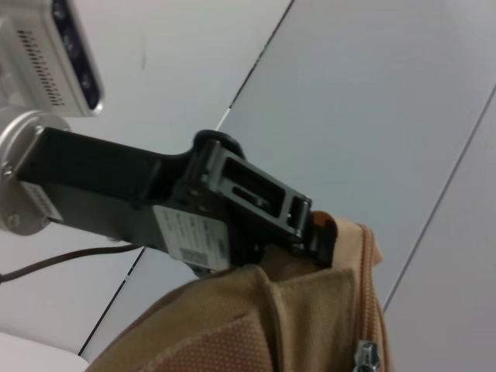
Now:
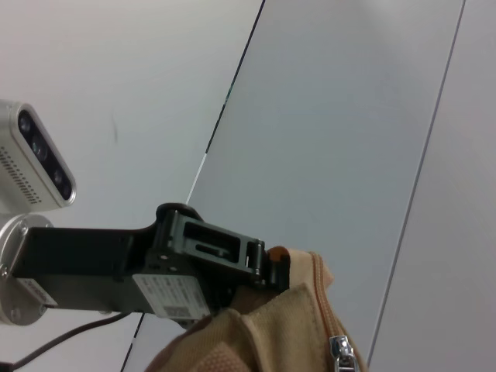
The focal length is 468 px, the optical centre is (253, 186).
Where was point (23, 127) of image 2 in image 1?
[57, 13]
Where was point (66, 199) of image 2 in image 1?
[91, 108]
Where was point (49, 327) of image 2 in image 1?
[47, 244]
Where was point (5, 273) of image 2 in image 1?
[8, 172]
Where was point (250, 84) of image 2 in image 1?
[301, 36]
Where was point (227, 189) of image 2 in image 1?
[254, 143]
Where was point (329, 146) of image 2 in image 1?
[374, 118]
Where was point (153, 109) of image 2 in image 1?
[194, 42]
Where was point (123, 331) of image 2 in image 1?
[120, 263]
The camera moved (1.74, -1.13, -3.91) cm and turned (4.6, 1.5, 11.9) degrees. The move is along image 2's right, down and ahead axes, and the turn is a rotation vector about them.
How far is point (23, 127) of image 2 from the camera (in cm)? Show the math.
Match in image 1: (57, 13)
Lens distortion: small
Without the rotation = (57, 13) rotated by (-4.6, -1.5, -11.9) degrees = (20, 97)
Parallax in y = 97 - 127 = -30 px
Pixels from centre = 97 - 186 = -89 px
Depth = (focal length * move down - pixels from centre * move ahead) / parallax = (468 * (-1.13) - (-89) * (-3.91)) / (-30) = (-528.84 - 347.99) / (-30) = -876.83 / (-30) = 29.2 cm
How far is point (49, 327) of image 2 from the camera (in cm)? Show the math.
Match in image 1: (47, 244)
Lens distortion: small
Without the rotation = (47, 244) rotated by (-4.6, -1.5, -11.9) degrees = (50, 327)
Parallax in x = 50 - 49 = 1 px, too small to triangulate
Depth by eye ≈ 67.8 cm
